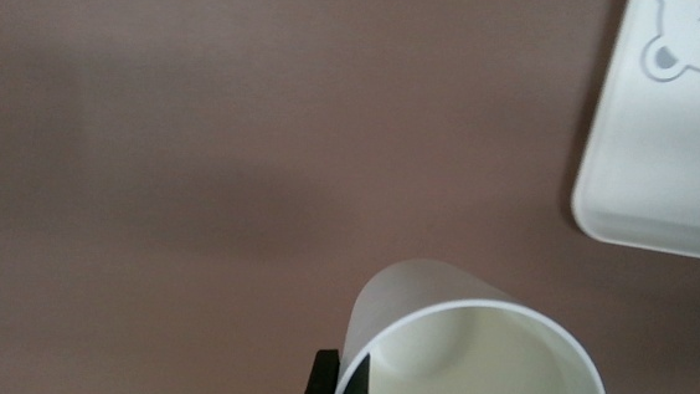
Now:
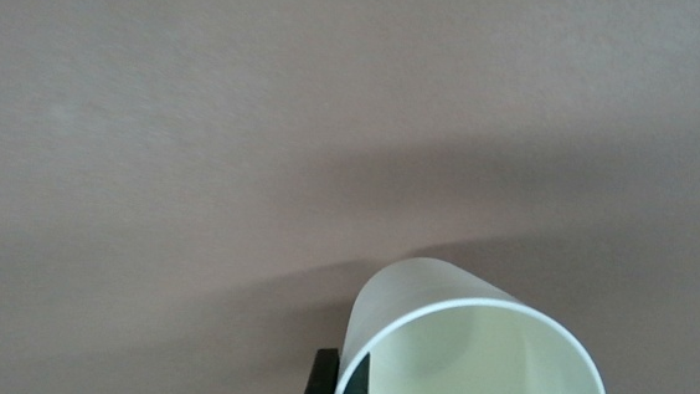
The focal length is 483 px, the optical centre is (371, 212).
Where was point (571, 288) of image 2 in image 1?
[279, 325]
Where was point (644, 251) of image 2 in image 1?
[327, 318]
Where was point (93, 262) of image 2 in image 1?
[24, 236]
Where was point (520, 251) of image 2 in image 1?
[252, 297]
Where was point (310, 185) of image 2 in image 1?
[140, 229]
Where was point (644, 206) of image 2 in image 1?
[330, 294]
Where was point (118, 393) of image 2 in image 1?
[29, 304]
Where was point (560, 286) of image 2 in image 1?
[273, 322]
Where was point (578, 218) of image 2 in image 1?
[289, 289]
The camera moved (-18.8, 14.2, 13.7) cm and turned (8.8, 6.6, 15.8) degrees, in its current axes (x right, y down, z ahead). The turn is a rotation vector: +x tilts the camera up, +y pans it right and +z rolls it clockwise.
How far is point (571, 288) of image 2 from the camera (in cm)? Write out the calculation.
Same point in image 1: (279, 325)
Lens distortion: small
Without the rotation = (279, 325) rotated by (-8.8, -6.6, -15.8) degrees = (262, 441)
Shift in x = 262 − 571 = -309 px
Pixels from centre = 262 − 371 = -109 px
Depth = (focal length × move right − pixels from centre × move ahead) ÷ shift = (483 × (-18.8) − (-109) × 13.7) ÷ (-309) = (-9080.4 − (-1493.3)) ÷ (-309) = -7587.1 ÷ (-309) = 24.6 cm
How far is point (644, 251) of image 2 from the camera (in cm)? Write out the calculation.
Same point in image 1: (327, 318)
Lens distortion: small
Without the rotation = (327, 318) rotated by (-8.8, -6.6, -15.8) degrees = (310, 417)
Shift in x = 310 − 644 = -334 px
Pixels from centre = 310 − 371 = -61 px
Depth = (focal length × move right − pixels from centre × move ahead) ÷ shift = (483 × (-18.8) − (-61) × 13.7) ÷ (-334) = (-9080.4 − (-835.7)) ÷ (-334) = -8244.7 ÷ (-334) = 24.7 cm
